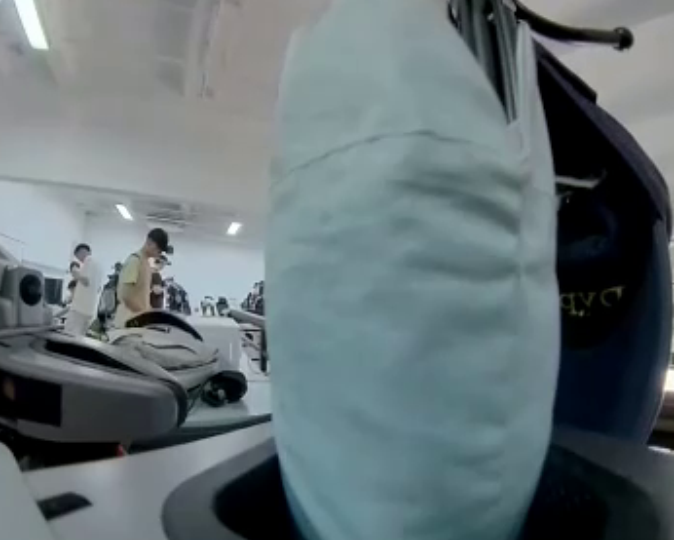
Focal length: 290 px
Give me the range from the camera to point 189,123. Answer in meters.
=> 3.48 metres
Can you tell how far point 641,184 is from the camera (meters)?
=> 0.09 metres
what depth is point 610,88 at
Answer in meters.
=> 2.09 metres
depth from camera for point 577,65
Answer in meters.
=> 2.06 metres
In this picture, how far from the camera is point 166,316 (meters)?
=> 1.19 metres
What depth does the camera see point 203,90 at (meters)?
=> 3.13 metres
How far away does point 669,154 sit from the point where this was shot (meters)?
=> 2.30 metres
